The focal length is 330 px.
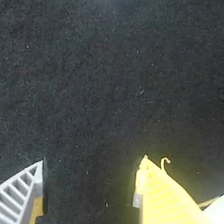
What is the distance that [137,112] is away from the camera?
0.587 feet

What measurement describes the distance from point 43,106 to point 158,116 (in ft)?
0.202

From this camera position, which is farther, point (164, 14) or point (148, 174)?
point (164, 14)

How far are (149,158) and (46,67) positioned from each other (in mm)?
72

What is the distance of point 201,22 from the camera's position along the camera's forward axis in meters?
0.199

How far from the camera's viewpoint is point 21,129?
0.541 feet

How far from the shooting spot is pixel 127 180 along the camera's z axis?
0.555 ft

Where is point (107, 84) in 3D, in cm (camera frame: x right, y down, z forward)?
(-0.2, -1.5, 17.9)

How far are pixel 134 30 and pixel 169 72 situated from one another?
3.1 cm

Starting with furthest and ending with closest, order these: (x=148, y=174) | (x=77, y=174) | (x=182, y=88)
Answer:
(x=182, y=88)
(x=77, y=174)
(x=148, y=174)

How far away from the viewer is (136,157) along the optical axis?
0.567 feet

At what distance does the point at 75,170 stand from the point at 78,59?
60 millimetres

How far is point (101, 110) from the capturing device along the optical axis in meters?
0.175

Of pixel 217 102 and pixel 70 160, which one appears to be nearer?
pixel 70 160

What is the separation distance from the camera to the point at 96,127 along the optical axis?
0.172 m

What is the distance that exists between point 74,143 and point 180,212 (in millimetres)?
77

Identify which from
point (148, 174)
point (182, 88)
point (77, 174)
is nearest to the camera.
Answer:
point (148, 174)

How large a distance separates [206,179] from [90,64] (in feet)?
0.281

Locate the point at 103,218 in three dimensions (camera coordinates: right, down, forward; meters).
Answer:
(-0.004, 0.053, 0.162)

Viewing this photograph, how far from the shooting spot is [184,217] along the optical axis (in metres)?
0.103

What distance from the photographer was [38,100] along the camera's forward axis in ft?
0.558

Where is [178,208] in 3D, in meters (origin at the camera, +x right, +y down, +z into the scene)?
(0.021, 0.031, 0.107)

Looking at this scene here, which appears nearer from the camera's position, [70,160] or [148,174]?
[148,174]
